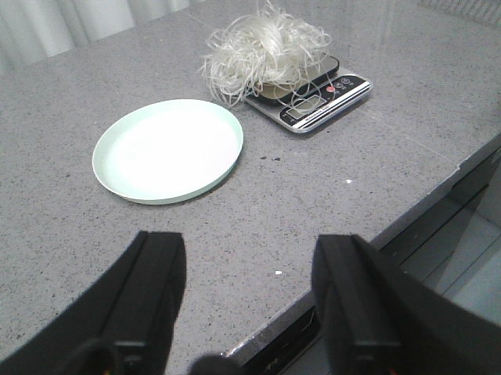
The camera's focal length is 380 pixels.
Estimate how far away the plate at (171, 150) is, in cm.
44.7
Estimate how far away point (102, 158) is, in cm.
47.2
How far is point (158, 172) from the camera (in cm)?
46.0
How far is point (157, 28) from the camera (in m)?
0.76
